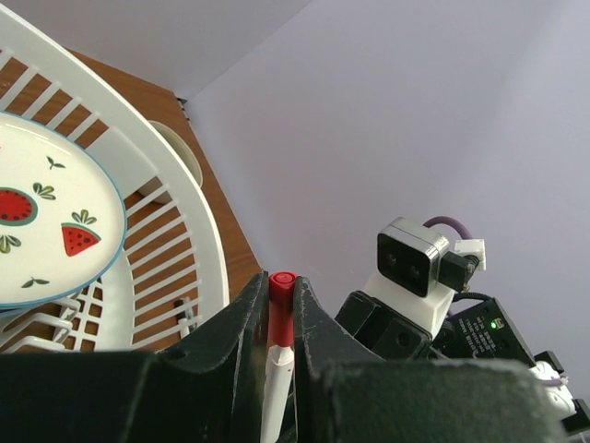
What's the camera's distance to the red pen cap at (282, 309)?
About 140 mm.

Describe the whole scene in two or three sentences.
A white slatted rack holding a plate decorated with watermelons sits on a brown wooden surface, with a pale cup-like container behind it. Dark gripper fingers reach in from the bottom edge, and another piece of robotic equipment with a camera and cables is on the right. A plain greyish wall fills the background.

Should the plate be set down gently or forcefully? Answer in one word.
Gently

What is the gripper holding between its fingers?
A white marker-like object with a red end

